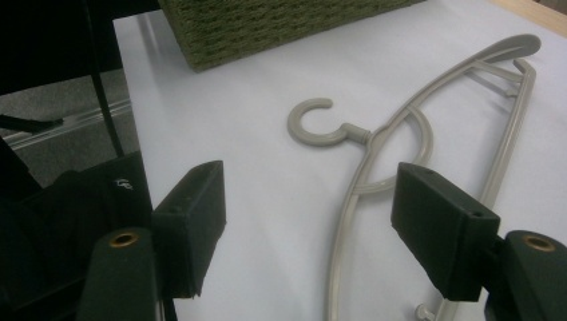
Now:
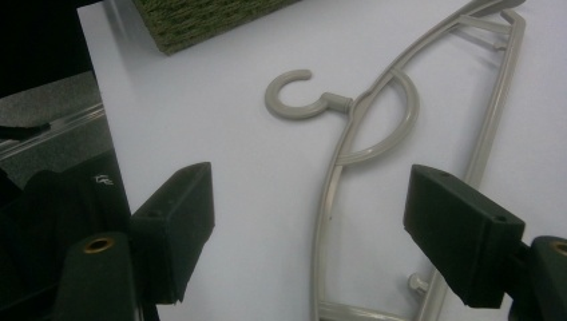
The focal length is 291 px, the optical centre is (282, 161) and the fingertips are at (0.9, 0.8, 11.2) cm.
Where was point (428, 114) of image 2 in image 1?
[441, 152]
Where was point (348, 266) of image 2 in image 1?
[359, 291]
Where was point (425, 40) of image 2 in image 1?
[442, 81]
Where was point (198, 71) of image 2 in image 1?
[225, 90]
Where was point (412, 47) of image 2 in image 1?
[429, 86]
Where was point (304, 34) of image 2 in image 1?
[327, 64]
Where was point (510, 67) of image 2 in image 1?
[520, 114]
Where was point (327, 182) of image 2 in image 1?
[344, 209]
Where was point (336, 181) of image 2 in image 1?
[352, 209]
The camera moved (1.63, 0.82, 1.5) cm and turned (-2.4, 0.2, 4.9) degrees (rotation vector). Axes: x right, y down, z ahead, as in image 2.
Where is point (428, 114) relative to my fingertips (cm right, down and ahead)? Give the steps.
Match in image 1: (441, 152)
Lens distortion: small
With the camera's turn undone = (441, 152) rotated by (2.4, -0.2, -4.9) degrees = (438, 126)
Parallax in y = 126 - 114 = 12 px
Pixels from centre = 126 - 161 = -35 px
Depth = (focal length × move down - pixels from centre × move ahead) / parallax = (291 × 0.82 - (-35) × 1.5) / 12 = (238.62 - (-52.5)) / 12 = 291.12 / 12 = 24.3 cm
Right of the camera = (x - centre x) × depth / focal length = (428 - 282) × 24.3 / 291 = 12.2 cm
Down from the camera = (y - centre y) × depth / focal length = (114 - 161) × 24.3 / 291 = -3.9 cm
Offset = (right, down, depth) - fingertips = (12.2, -3.9, 24.3) - (0.9, 0.8, 11.2) = (11.3, -4.7, 13.1) cm
Would the fingertips close on that exact spot? no
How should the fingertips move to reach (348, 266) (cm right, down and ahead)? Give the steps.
Match in image 1: (359, 291)
Lens distortion: small
With the camera's turn undone = (359, 291) rotated by (2.4, -0.2, -4.9) degrees = (367, 270)
Parallax in x = 367 - 348 = 19 px
Pixels from centre = 367 - 282 = 85 px
Depth = (focal length × move right - pixels from centre × move ahead) / parallax = (291 × 1.63 - 85 × 1.5) / 19 = (474.33 - 127.5) / 19 = 346.83 / 19 = 18.3 cm
Right of the camera = (x - centre x) × depth / focal length = (348 - 282) × 18.3 / 291 = 4.2 cm
Down from the camera = (y - centre y) × depth / focal length = (266 - 161) × 18.3 / 291 = 6.6 cm
Offset = (right, down, depth) - fingertips = (4.2, 6.6, 18.3) - (0.9, 0.8, 11.2) = (3.3, 5.8, 7.1) cm
Would the fingertips close on that exact spot? no
